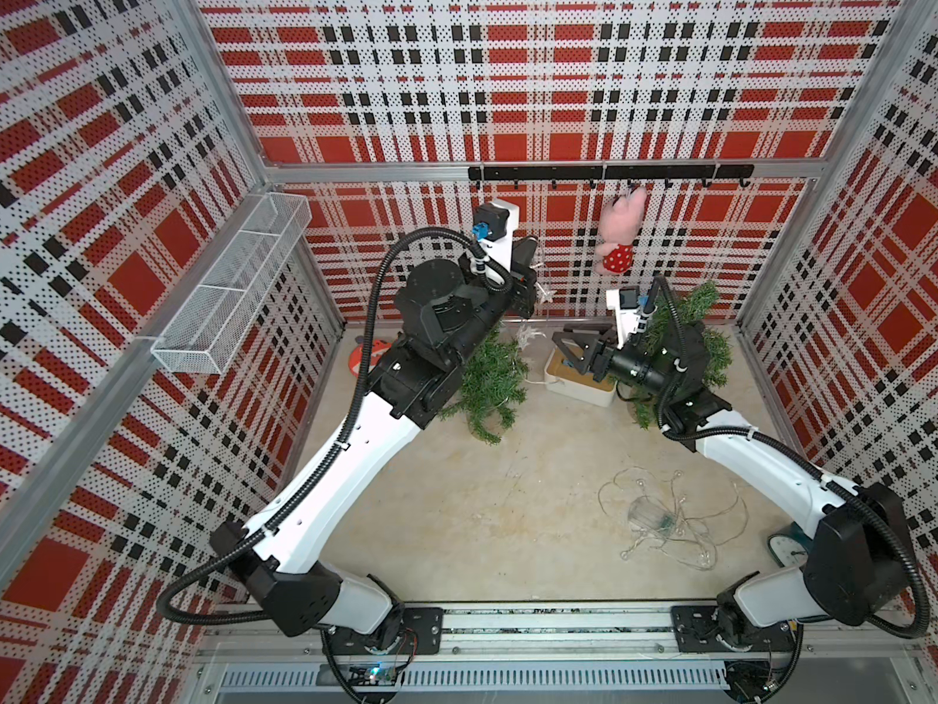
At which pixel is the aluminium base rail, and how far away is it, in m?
(485, 649), 0.743 m
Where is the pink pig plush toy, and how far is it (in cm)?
(621, 217), 92.9 cm
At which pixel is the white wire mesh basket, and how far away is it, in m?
(204, 335), 0.696 m
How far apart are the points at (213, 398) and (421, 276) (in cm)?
60.5
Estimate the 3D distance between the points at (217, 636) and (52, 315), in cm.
59.4
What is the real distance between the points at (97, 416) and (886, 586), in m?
0.926
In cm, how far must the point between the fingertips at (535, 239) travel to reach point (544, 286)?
8.2
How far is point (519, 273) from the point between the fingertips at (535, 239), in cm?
9.7
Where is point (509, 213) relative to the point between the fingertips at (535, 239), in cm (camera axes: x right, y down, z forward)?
-3.1, 0.5, -11.6
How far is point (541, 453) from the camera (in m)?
0.967
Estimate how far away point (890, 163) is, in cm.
78.3
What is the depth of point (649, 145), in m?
0.895
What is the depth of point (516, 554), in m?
0.834
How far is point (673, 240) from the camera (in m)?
1.092
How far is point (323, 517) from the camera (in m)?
0.412
